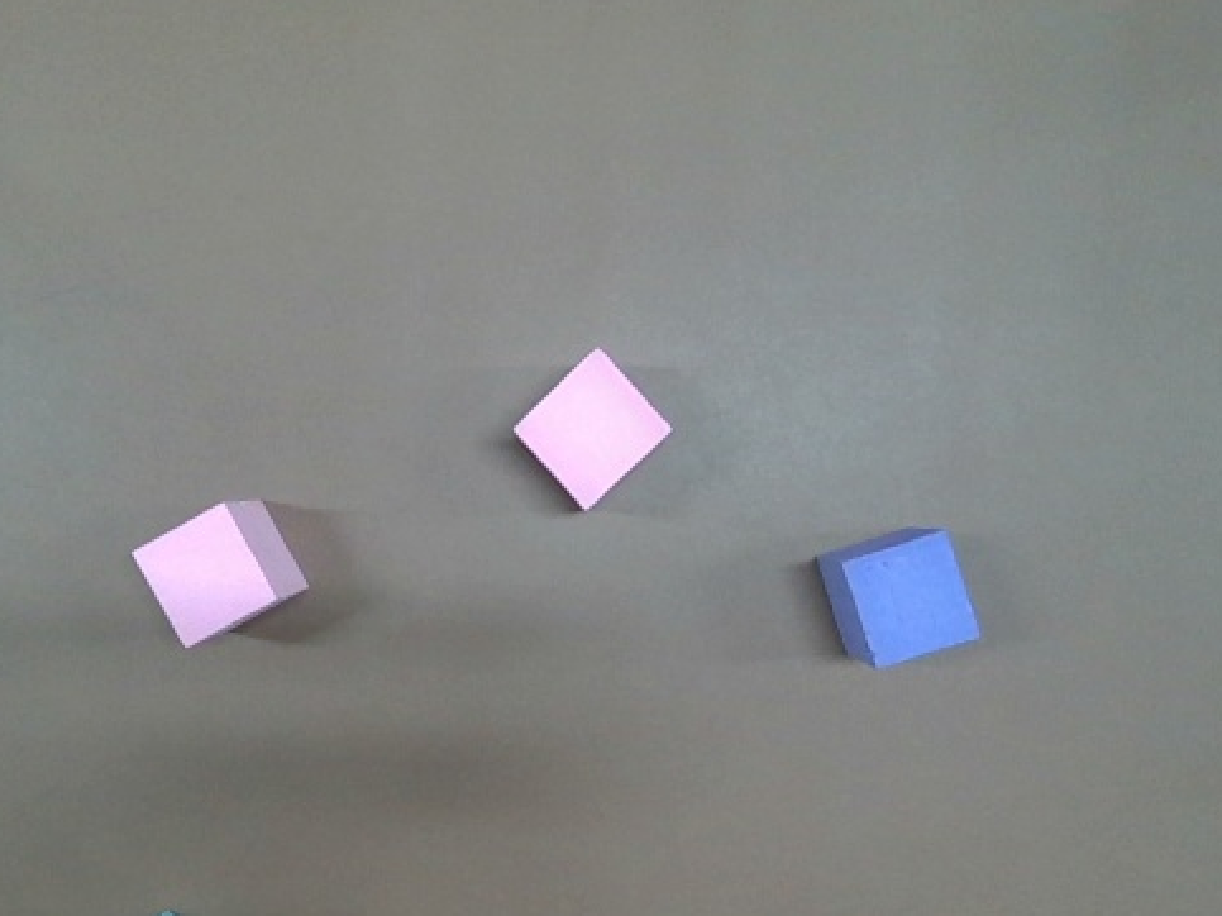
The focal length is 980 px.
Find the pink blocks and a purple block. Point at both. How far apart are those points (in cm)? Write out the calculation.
Pink blocks: at (218, 575), depth: about 52.1 cm
Purple block: at (901, 595), depth: about 51.5 cm
Offset in the image plane: about 36.2 cm
Depth offset = 52.1 - 51.5 = 0.6 cm
Distance = sqrt(offset in the image plane^2 + depth offset^2) = sqrt(36.2^2 + 0.6^2) = 36.2 cm
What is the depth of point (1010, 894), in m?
0.591
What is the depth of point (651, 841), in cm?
59.5
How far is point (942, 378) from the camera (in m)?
0.556
